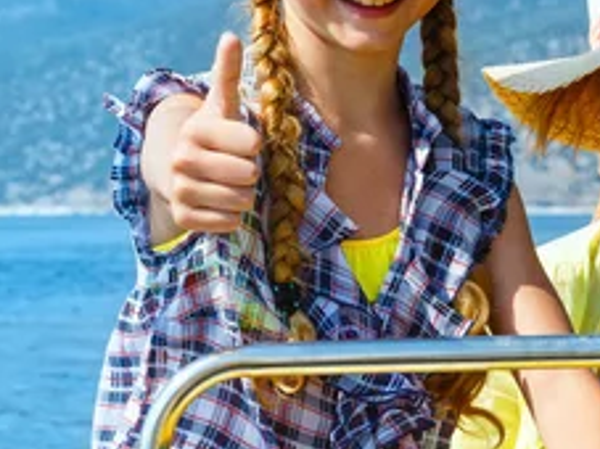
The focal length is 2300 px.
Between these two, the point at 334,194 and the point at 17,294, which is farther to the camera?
the point at 17,294

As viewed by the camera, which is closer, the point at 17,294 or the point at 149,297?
the point at 149,297

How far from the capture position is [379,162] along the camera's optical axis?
212cm

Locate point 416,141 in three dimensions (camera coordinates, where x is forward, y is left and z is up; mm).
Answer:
(2109, -107, 77)

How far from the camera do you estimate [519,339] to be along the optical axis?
160 centimetres

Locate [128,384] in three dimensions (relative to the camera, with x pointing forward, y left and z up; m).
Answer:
(2.01, 0.15, -0.14)

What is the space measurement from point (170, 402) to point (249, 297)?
41 centimetres

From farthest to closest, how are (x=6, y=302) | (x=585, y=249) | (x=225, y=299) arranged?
(x=6, y=302), (x=585, y=249), (x=225, y=299)

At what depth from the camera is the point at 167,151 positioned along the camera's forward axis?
6.16 feet

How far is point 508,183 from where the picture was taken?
2107mm

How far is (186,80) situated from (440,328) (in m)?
0.31

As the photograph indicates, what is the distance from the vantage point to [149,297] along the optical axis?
199 cm

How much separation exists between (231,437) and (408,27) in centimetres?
40

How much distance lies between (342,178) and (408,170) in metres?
0.06

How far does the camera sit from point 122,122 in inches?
77.1

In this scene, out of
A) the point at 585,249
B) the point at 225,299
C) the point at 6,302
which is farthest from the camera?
the point at 6,302

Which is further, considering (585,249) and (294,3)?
(585,249)

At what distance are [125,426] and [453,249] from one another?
1.08 ft

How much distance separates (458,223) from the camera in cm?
206

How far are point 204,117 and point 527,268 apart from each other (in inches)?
17.9

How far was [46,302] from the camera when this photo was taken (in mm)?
33309

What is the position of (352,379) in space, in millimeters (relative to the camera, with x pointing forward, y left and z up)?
(1988, -46, -134)

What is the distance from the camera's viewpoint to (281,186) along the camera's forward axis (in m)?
2.01
